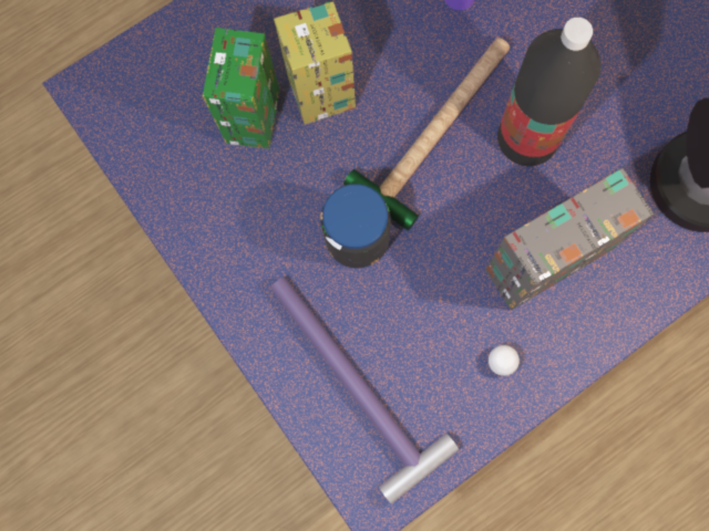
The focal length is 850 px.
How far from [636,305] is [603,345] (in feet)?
0.24

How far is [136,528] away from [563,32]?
4.317ft

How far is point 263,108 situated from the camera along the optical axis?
1.11 meters

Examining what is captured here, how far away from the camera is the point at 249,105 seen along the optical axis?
1051 millimetres

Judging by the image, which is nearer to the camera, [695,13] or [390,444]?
[390,444]

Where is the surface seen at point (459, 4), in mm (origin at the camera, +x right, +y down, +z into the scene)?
(151, -376, 1220)

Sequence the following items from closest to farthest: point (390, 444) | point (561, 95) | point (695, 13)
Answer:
point (561, 95)
point (390, 444)
point (695, 13)

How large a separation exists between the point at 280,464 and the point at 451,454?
29.01 inches

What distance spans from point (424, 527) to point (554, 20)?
3.347 ft

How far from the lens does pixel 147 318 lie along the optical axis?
1819 mm

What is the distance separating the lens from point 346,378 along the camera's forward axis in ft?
3.62

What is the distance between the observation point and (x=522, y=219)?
116.6 centimetres

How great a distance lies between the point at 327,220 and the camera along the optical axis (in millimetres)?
1054

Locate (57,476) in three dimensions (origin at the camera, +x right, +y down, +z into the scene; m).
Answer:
(-0.604, 0.429, 1.754)

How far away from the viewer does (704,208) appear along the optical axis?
1.13 m

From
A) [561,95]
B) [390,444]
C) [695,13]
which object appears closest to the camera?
[561,95]

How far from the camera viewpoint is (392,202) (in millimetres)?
1149

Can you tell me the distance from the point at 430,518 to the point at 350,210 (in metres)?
0.89

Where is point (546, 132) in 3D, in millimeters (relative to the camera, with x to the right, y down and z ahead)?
(241, -167, 1055)

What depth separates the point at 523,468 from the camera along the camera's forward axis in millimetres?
1728

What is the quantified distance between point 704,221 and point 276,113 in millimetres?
607
